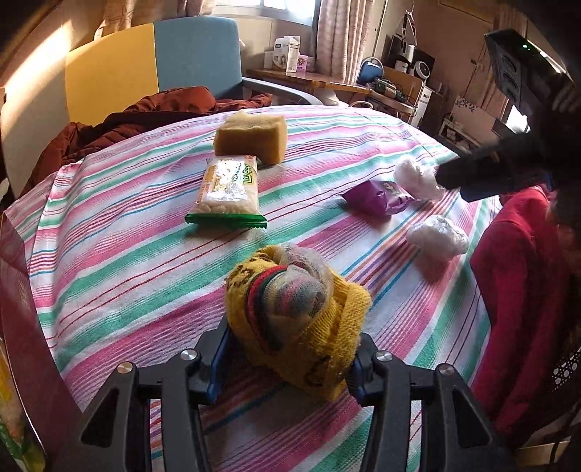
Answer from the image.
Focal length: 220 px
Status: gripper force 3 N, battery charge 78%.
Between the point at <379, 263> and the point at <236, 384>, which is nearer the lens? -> point at <236, 384>
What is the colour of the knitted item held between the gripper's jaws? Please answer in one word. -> Yellow
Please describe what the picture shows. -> The picture shows a black gripper holding a bundled yellow knitted item above a table with a striped cloth, on which several small packets and a yellow-brown block are placed.
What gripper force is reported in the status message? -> 3 N
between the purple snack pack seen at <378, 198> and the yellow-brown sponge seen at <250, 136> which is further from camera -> yellow-brown sponge
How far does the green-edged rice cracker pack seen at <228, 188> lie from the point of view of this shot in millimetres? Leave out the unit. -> 172
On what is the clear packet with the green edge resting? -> It is resting on the striped tablecloth.
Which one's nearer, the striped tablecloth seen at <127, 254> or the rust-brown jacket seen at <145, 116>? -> striped tablecloth
